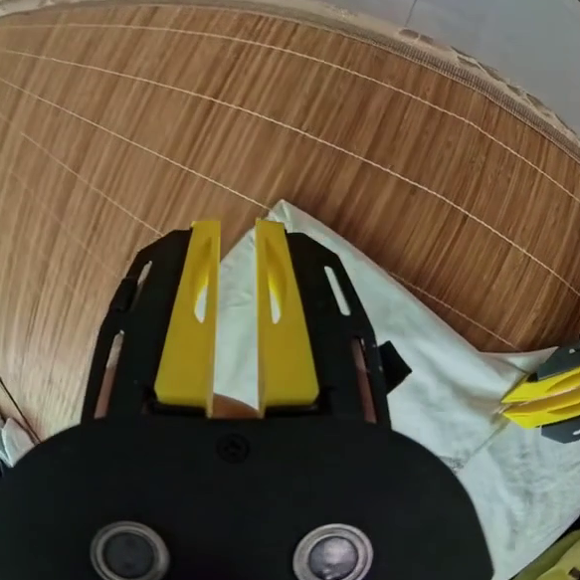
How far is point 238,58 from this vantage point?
0.660ft

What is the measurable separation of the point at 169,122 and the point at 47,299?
0.323 m

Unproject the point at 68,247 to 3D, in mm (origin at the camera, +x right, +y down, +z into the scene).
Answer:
(-287, -44, 288)

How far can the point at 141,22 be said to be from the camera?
0.206 metres

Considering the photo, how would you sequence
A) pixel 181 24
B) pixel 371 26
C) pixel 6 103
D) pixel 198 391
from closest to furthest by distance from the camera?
pixel 198 391
pixel 371 26
pixel 181 24
pixel 6 103

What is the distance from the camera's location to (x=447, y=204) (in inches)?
7.89

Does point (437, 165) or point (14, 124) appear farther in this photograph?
point (14, 124)

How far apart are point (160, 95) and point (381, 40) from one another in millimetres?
228

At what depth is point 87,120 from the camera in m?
0.248

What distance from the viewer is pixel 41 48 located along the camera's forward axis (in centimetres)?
24.4

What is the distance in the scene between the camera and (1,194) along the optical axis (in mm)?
319

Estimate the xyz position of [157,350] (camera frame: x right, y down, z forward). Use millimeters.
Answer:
(-34, 17, 70)

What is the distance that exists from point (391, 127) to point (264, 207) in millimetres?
125

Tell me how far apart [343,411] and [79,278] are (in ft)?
1.178

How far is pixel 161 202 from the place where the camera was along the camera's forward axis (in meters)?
0.246

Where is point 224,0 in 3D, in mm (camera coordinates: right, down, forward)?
(-55, -302, 186)

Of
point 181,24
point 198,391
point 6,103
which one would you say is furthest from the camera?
point 6,103

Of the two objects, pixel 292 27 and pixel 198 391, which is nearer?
pixel 198 391

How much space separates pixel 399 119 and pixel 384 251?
4.18 inches

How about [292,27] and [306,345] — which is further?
[292,27]

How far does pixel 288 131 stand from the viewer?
211 mm

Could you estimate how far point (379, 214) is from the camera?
8.34 inches
